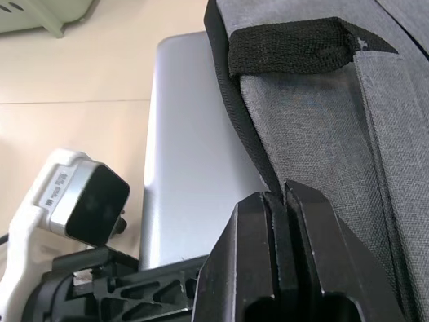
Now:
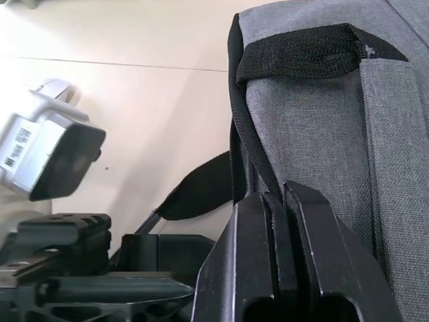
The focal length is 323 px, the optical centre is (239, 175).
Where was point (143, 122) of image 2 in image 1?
hidden
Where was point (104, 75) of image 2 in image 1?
[20, 115]
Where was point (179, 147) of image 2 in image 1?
hidden
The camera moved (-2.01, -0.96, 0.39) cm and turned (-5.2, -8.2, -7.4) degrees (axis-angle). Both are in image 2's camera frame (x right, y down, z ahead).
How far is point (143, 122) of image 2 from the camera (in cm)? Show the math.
In image 1: hidden, so can't triangulate
Depth by eye ≈ 29.2 cm
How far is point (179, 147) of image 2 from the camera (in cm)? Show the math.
In image 1: hidden, so can't triangulate
Depth by eye ≈ 26.6 cm
